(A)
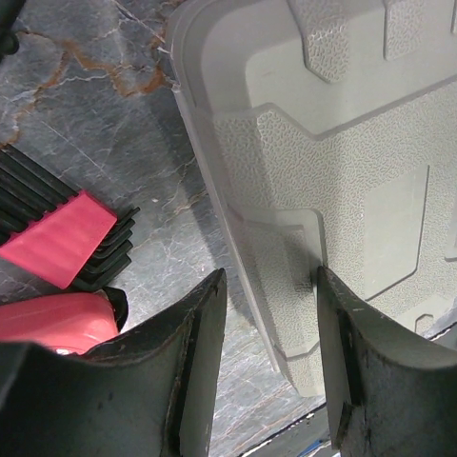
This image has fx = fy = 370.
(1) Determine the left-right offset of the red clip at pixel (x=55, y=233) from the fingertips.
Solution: 7.5 cm left.
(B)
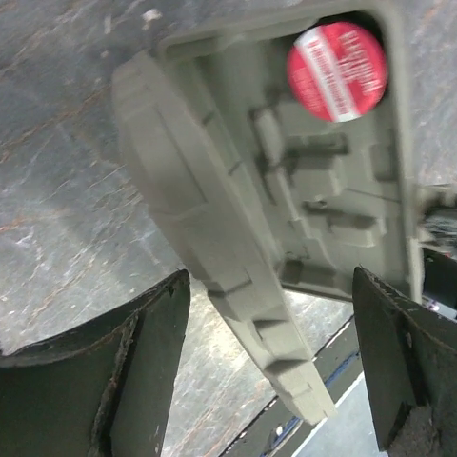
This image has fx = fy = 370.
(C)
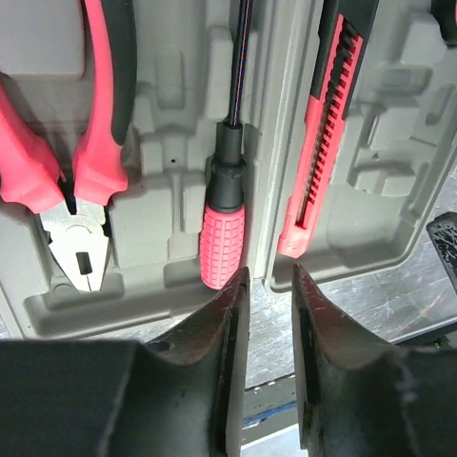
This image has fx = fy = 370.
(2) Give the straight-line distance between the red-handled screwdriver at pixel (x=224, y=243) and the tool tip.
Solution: About 4.9 cm.
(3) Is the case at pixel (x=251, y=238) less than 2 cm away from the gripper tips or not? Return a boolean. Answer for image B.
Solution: False
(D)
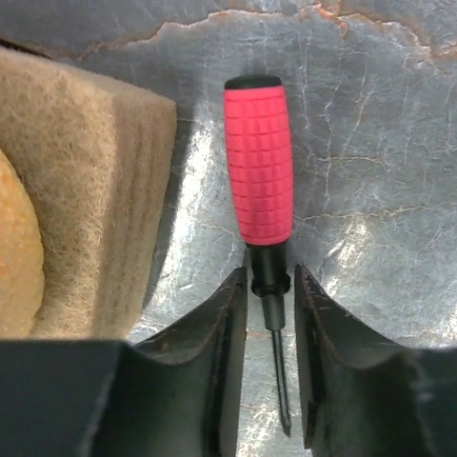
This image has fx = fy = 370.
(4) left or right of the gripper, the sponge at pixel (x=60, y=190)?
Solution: Left.
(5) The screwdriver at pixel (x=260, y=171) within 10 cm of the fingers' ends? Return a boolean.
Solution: True
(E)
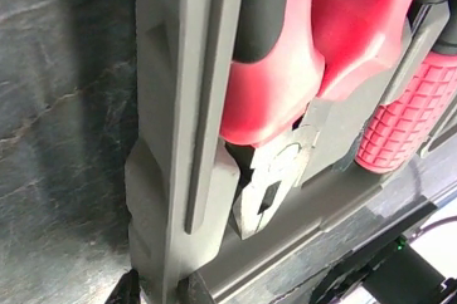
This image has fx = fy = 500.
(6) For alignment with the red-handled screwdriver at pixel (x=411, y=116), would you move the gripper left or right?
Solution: Right.
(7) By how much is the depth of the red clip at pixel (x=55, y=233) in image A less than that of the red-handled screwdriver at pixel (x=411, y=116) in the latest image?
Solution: 2.3 cm.
